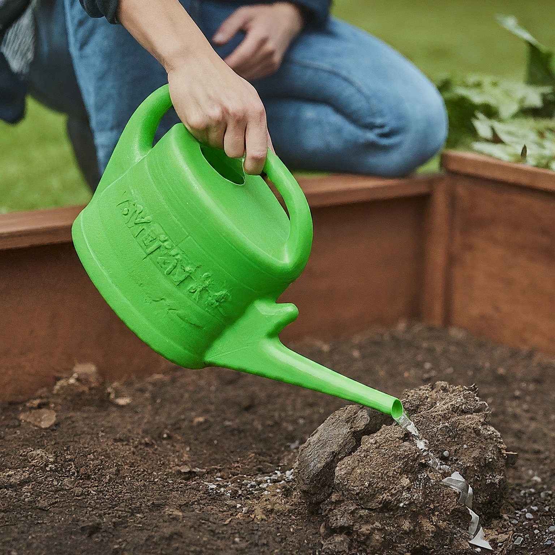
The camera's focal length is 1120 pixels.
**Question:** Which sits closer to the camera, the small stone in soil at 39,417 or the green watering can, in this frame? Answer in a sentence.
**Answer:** In this photo, of the small stone in soil at 39,417 and the green watering can, the one closer to the camera is the green watering can.

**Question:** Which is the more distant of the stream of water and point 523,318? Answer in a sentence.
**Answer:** Out of the stream of water and point 523,318, the one further from the camera is point 523,318.

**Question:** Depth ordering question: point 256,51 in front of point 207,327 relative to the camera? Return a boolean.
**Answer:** False

